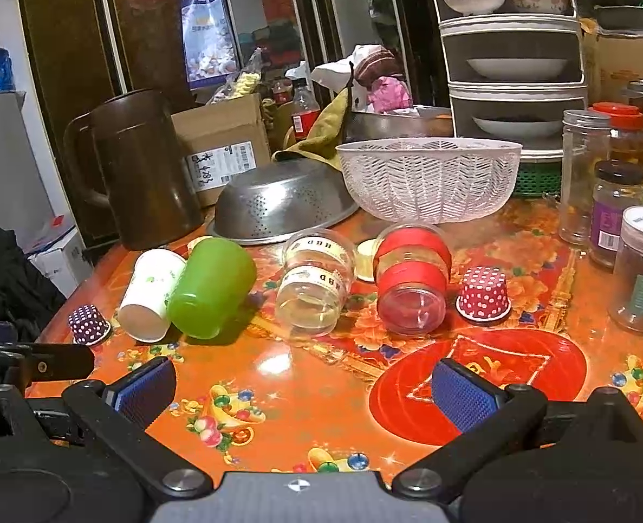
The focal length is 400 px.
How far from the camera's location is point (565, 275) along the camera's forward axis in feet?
1.166

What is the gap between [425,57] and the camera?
3.814ft

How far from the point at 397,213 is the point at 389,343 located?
18.7 cm

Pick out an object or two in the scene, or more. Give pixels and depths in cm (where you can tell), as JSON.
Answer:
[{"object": "white paper cup", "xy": [150, 294], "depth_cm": 36.0}, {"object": "green plastic cup", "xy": [213, 288], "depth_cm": 35.3}, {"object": "gold band", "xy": [316, 283]}]

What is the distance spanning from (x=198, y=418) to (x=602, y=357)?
0.316 meters

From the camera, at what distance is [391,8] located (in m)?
1.087

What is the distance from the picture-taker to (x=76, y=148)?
1.869 ft

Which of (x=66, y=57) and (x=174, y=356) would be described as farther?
(x=66, y=57)

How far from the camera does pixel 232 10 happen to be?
1.013 metres

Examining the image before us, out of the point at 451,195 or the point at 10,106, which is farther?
the point at 10,106

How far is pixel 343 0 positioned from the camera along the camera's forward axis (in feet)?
3.487

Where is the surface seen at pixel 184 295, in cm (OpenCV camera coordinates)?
(-12.2, 3.0, 34.5)

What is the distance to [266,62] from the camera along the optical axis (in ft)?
3.646

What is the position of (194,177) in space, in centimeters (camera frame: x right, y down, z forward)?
(-24.6, -16.3, 74.5)

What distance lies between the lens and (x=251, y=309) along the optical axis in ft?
1.337

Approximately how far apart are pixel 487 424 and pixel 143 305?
34.1cm

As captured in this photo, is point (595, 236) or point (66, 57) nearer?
point (595, 236)

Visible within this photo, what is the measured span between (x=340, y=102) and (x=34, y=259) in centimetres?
110.5
